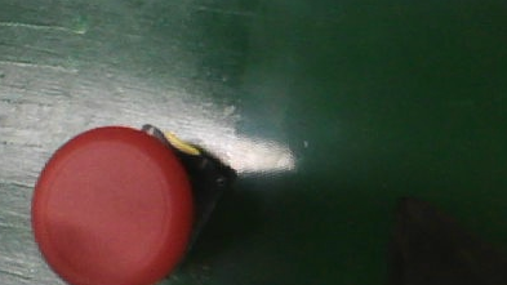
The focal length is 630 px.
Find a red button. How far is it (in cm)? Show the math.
Position in the image: (111, 195)
Edge pixels: (32, 210), (192, 210)
Size in the image = 192 - 32 = 160 px
Actual size ≈ 3.5 cm
Depth = focal length × actual size / size in the image = 630 × 3.5 / 160 = 13.8 cm
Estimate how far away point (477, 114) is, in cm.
20.4
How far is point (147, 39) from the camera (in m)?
0.226
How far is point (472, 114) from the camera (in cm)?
20.4
